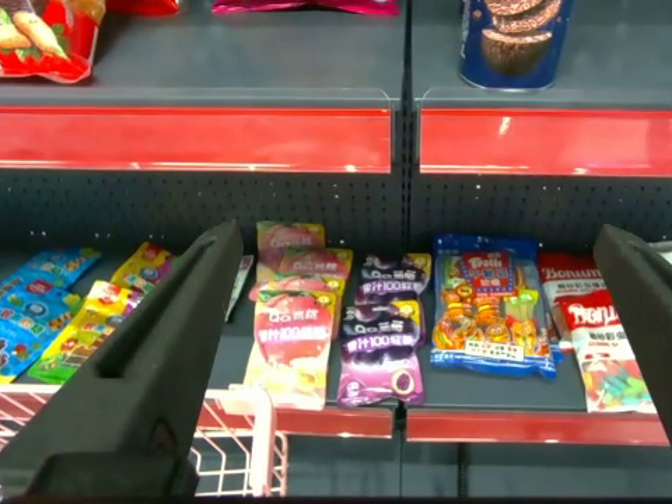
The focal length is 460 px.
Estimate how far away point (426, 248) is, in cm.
76.1
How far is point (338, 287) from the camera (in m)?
0.67
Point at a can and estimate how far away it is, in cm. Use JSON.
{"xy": [514, 28], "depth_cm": 26.1}
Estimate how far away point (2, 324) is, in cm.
66.7
